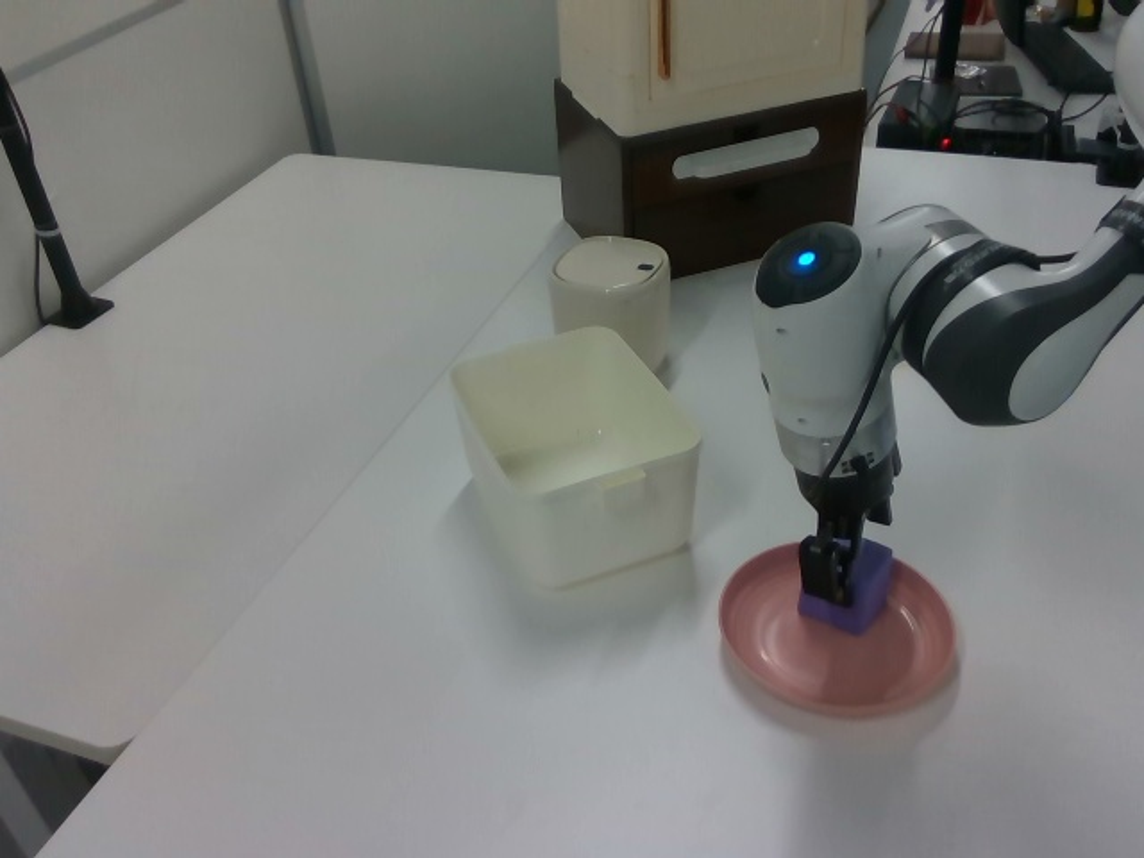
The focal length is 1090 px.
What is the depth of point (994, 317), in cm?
66.8
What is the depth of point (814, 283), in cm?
68.9
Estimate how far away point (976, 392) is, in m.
0.679
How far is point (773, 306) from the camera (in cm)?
70.5
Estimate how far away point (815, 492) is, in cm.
83.6
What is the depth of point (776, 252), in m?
0.725
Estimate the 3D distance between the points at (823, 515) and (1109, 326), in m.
0.259
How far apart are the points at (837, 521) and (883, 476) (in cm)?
5.2
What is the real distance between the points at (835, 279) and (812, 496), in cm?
21.6
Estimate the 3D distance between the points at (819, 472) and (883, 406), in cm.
6.8
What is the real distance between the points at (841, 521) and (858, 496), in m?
0.036
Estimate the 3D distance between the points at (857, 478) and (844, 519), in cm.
5.5
